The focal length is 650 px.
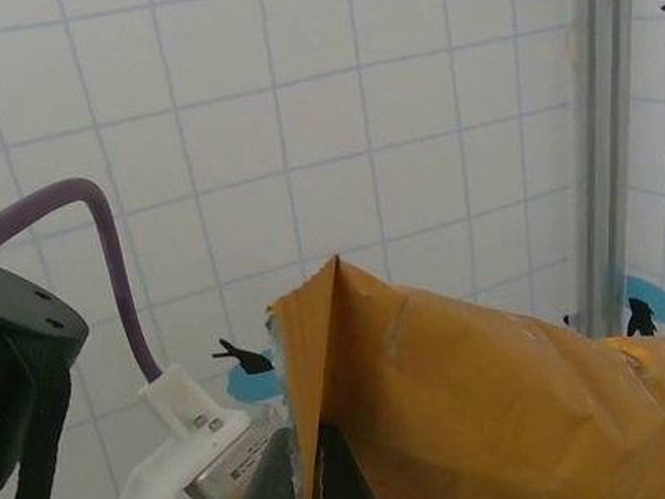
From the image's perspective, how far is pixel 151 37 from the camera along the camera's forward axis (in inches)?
18.20

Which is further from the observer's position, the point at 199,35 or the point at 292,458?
the point at 199,35

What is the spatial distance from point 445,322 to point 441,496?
1.20 inches

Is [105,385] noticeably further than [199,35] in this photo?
Yes

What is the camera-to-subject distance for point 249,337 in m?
0.576

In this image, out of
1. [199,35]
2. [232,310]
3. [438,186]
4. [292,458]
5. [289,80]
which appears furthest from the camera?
[438,186]

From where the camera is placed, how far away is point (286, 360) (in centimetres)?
8.2

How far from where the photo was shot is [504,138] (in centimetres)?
62.5

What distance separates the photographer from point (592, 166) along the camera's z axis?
654 mm

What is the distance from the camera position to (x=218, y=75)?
492mm

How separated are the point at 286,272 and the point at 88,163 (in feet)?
0.629

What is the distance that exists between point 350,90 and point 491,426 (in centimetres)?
46.2

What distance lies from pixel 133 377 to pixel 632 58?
53.6 centimetres

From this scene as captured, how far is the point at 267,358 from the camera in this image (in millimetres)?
591

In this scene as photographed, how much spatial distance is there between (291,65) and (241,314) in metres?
0.215

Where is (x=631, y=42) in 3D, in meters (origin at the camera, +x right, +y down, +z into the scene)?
(0.277, -0.193, 0.609)

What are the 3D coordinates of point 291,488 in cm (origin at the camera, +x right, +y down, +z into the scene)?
(-0.5, 2.7, 7.4)

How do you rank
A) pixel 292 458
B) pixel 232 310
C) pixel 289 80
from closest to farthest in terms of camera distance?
pixel 292 458
pixel 289 80
pixel 232 310

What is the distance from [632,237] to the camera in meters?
0.679

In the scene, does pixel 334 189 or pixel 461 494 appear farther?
pixel 334 189

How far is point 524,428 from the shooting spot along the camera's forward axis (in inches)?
4.39

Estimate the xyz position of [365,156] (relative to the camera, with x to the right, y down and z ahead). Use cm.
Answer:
(2.8, -8.1, 56.8)

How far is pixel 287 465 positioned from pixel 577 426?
59mm
